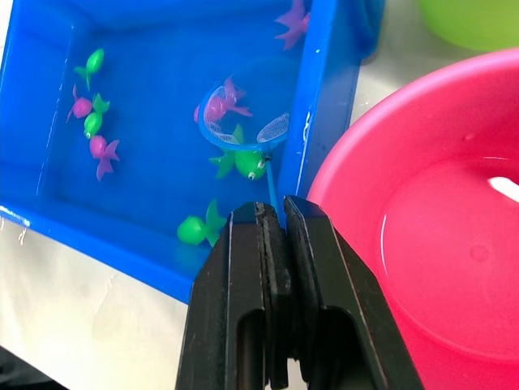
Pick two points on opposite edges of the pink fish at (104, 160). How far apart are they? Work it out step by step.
Real size ≈ 3.0 cm
Edge pixels: (104, 138), (104, 174)
Size in pixels = 174 - 138 = 36 px
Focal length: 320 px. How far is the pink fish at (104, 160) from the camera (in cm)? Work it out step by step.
Distance from the camera = focal length × real size / size in pixels = 320 × 3.0 / 36 = 26.7 cm
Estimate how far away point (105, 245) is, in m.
0.169
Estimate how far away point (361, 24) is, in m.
0.153
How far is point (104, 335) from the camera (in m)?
0.254
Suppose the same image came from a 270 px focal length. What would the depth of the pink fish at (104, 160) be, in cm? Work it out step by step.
Distance from the camera = focal length × real size / size in pixels = 270 × 3.0 / 36 = 22.5 cm
